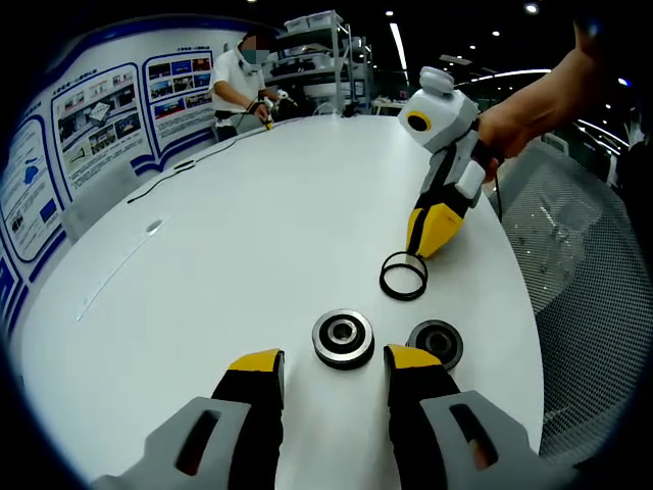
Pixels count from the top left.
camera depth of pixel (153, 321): 17 cm
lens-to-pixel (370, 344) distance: 15 cm
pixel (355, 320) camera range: 15 cm
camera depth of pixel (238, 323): 17 cm
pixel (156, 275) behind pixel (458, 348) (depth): 10 cm
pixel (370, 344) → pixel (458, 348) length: 6 cm
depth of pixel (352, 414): 11 cm
